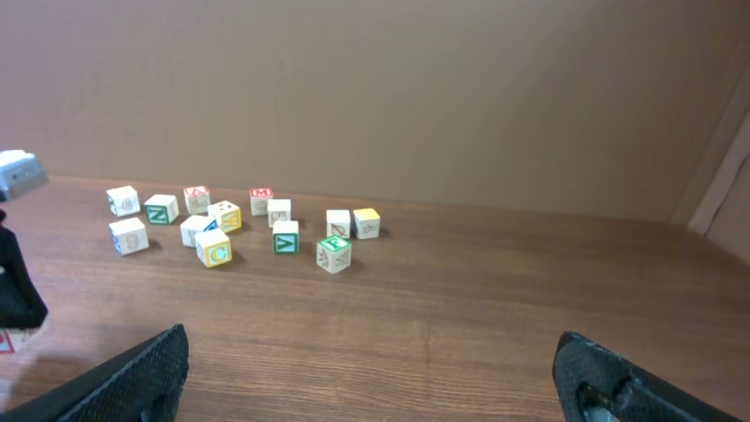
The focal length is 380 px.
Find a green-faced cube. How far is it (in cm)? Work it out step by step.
Location: (334, 246)
Opposite edges: (333, 236), (333, 272)
Span in the image = 272 - 236 = 36 px
Real span ~ 4.2 cm
Distance from the camera = focal length * real span / span in the image = 380 * 4.2 / 36 = 44.3 cm
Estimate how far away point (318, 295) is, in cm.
40.2
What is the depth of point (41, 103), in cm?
58.5
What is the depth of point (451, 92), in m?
0.57
